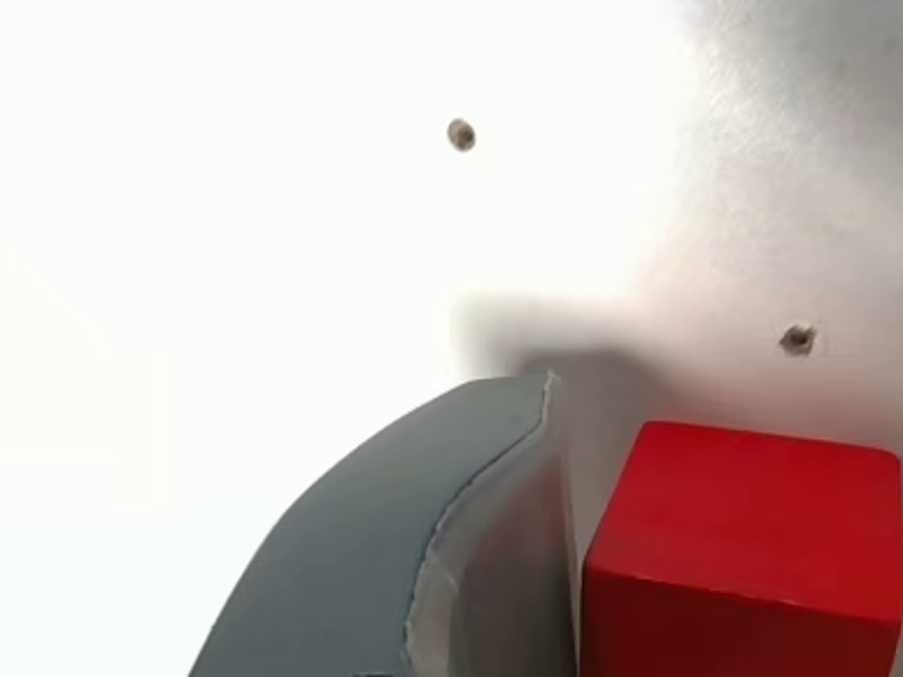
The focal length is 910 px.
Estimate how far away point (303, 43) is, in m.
0.133
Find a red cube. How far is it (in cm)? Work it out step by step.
Position in the image: (743, 559)
Edge pixels: (582, 581), (901, 596)
Apparent size = √((901 - 582)² + (596 - 581)²) = 319 px
Real size ≈ 3.9 cm
Depth = focal length × real size / apparent size = 910 × 3.9 / 319 = 11.1 cm
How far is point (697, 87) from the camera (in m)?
0.121
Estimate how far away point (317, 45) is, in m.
0.133
